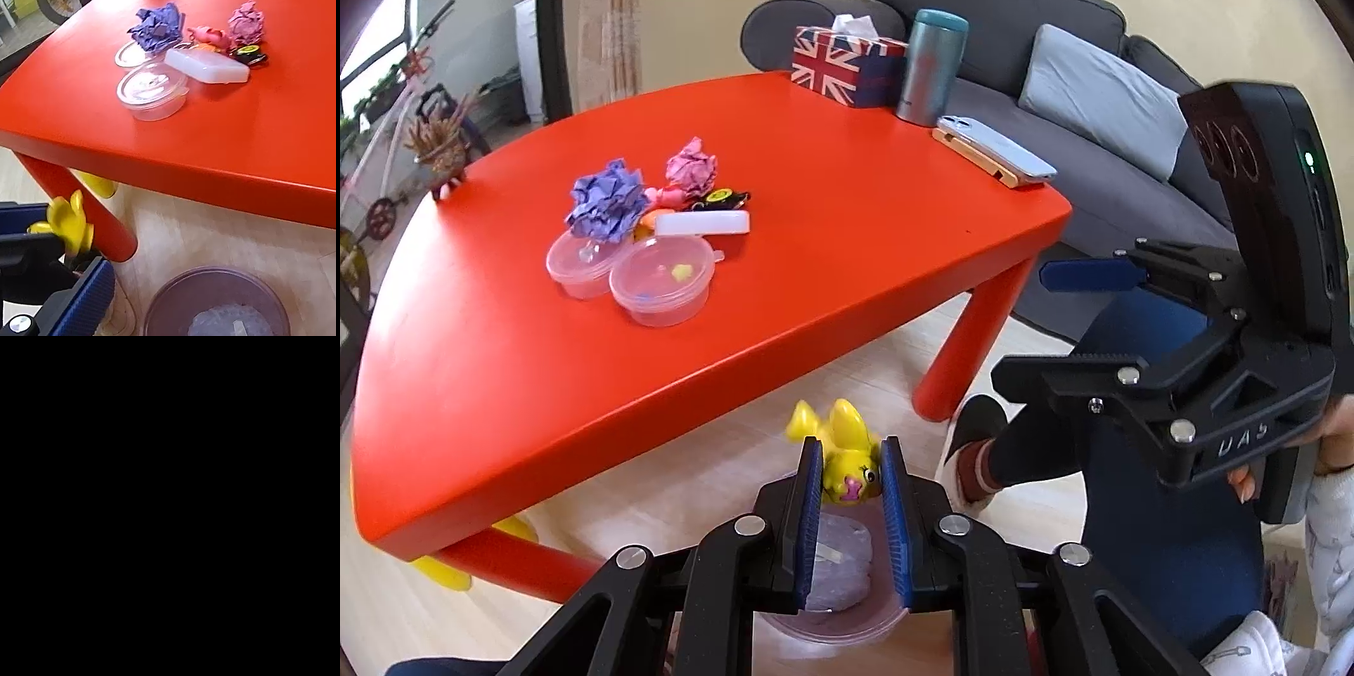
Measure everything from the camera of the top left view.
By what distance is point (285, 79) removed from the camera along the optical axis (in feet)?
0.792

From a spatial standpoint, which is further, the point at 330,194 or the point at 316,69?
the point at 316,69

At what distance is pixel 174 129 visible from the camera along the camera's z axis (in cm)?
24.2

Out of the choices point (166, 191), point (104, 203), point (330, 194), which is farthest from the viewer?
point (104, 203)

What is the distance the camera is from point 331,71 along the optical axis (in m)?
0.233

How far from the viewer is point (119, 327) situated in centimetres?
58.9

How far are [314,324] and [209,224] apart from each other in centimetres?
32.8

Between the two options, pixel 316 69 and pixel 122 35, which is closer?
pixel 316 69

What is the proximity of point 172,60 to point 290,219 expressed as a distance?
155 millimetres

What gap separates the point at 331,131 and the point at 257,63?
4.03 inches

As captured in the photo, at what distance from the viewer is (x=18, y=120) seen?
0.338m

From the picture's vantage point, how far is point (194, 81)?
0.272m

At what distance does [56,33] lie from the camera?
0.485 metres

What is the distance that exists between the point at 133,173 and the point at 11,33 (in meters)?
2.812

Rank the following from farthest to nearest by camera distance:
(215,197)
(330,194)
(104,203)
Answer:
(104,203)
(215,197)
(330,194)

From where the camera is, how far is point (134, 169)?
0.828ft

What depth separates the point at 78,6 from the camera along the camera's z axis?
61.52 inches

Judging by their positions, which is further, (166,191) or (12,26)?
(12,26)

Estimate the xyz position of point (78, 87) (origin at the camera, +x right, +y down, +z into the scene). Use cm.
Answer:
(-10.4, -9.0, 33.4)

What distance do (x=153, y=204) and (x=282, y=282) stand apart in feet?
1.226

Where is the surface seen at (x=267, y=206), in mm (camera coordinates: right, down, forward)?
(68, 26, 206)

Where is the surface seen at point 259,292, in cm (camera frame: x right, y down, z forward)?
(13.1, 18.6, 42.2)

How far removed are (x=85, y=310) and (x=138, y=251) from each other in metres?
0.658
